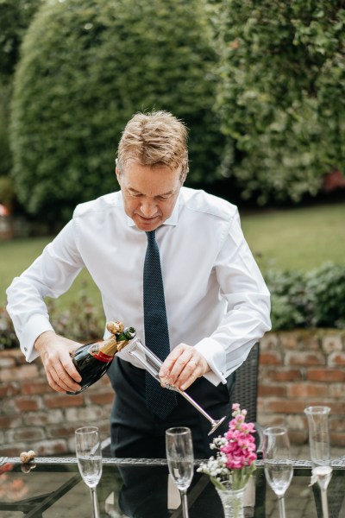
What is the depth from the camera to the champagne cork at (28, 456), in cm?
265.2
